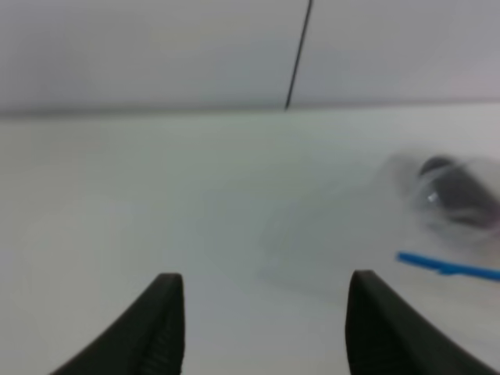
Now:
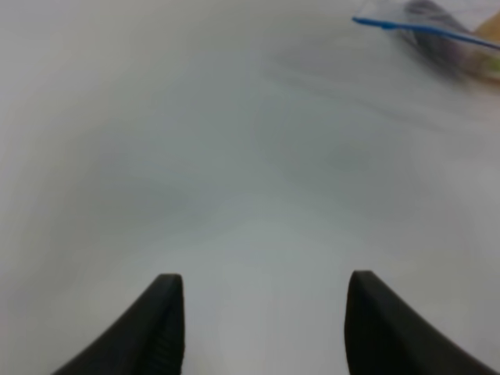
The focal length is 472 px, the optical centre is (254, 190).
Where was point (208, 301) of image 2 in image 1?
out of view
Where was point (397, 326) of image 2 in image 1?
on the gripper
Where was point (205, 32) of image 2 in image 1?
[220, 239]
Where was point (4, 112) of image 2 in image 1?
out of view
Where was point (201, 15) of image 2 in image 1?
[210, 205]
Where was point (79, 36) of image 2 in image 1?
[51, 276]
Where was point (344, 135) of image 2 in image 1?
out of view
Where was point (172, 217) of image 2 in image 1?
out of view
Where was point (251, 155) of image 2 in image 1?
out of view
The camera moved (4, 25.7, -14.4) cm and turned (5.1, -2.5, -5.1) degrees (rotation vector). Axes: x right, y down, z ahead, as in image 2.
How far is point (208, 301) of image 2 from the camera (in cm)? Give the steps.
Match in image 1: out of view, so can't triangulate
Depth ~ 34.2 cm
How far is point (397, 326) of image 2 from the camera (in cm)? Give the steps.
Match in image 1: it moves with the camera, so can't triangulate
Depth ~ 9.2 cm
